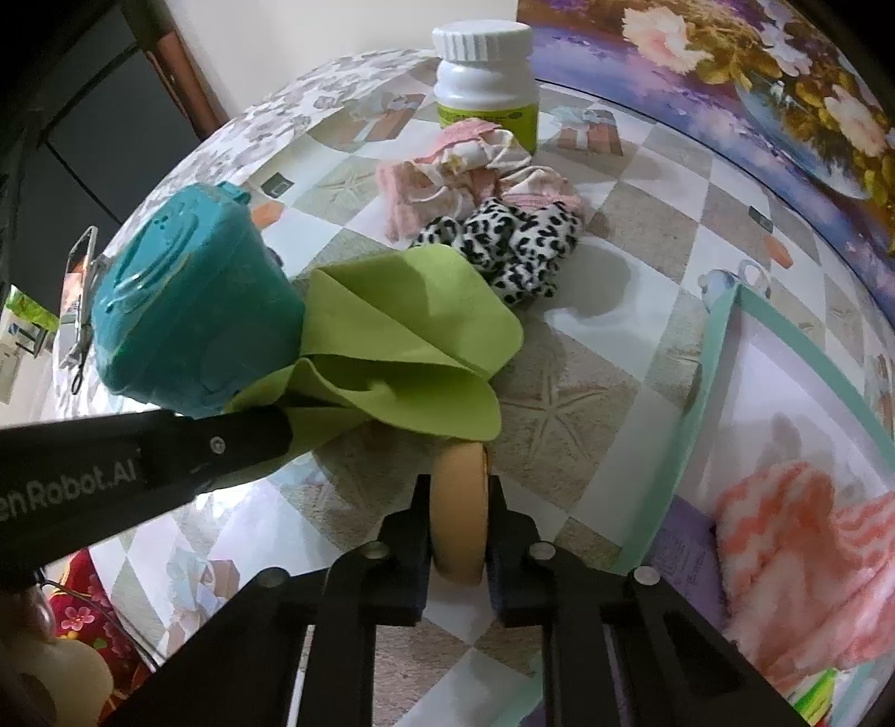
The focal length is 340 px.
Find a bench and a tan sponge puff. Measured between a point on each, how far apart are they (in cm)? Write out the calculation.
Bench: at (582, 347), depth ≈ 14.3 cm
Tan sponge puff: at (459, 520), depth ≈ 8.5 cm
Offset in the image plane ≈ 7.7 cm
Depth offset = 14.3 − 8.5 = 5.8 cm
Straight-line distance = √(offset in the image plane² + depth offset²) = √(7.7² + 5.8²) = 9.6 cm
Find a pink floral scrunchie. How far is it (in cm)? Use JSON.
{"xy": [476, 167], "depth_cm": 13.7}
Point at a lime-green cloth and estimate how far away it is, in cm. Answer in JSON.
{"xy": [414, 335], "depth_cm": 11.6}
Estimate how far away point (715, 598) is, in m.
0.08
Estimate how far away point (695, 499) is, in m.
0.11
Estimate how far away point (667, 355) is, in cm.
13.7
